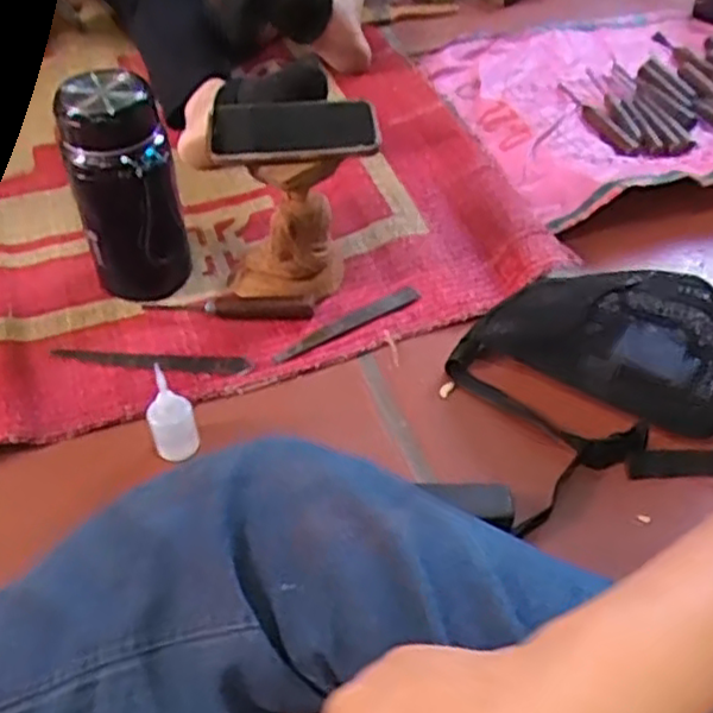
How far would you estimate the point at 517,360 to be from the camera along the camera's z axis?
73.8cm

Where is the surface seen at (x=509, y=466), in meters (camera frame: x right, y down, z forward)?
(0.131, 0.094, 0.673)

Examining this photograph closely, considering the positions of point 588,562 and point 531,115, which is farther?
point 531,115

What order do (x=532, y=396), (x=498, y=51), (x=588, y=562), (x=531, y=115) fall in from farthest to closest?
(x=498, y=51) → (x=531, y=115) → (x=532, y=396) → (x=588, y=562)

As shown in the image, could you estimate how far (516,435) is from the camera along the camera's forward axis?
70.0 centimetres

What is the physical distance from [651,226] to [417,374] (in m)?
0.343

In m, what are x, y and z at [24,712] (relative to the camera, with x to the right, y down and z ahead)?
(-0.152, 0.163, 0.361)

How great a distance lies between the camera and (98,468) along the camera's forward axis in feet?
2.155

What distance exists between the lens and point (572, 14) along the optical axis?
120.4 centimetres

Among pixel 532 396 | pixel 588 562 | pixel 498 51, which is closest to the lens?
pixel 588 562

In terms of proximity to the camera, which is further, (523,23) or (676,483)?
(523,23)

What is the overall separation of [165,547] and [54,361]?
16.30 inches

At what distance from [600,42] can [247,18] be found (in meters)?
0.512

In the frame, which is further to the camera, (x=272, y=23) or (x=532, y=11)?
(x=532, y=11)

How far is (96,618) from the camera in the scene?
0.374 m

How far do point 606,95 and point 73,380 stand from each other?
0.742 m

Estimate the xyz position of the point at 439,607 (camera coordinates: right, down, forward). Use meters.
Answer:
(0.037, 0.112, 0.351)

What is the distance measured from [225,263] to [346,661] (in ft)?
1.852

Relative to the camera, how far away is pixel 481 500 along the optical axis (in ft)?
2.025

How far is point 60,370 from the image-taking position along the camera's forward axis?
2.390 feet

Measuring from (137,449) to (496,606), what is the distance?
0.402 m

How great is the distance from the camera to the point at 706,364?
2.166 feet

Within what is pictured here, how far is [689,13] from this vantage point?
46.49 inches
